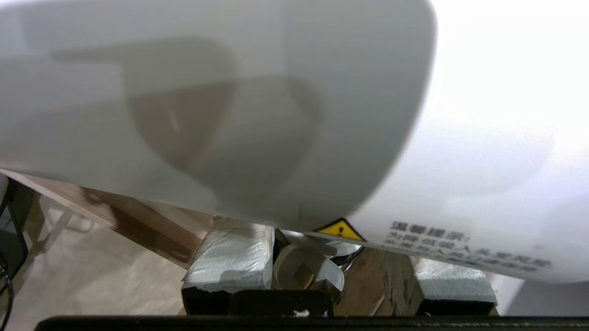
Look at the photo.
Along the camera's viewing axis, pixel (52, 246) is 60.7cm out.
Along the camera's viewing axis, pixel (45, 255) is 60.3cm out.
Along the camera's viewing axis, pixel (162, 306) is 70.0cm out.
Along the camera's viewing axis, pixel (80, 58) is 5.1cm out.
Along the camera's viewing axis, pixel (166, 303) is 70.3cm out.
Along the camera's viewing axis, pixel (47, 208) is 59.2cm out.
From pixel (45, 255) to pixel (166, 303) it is 27.2cm.
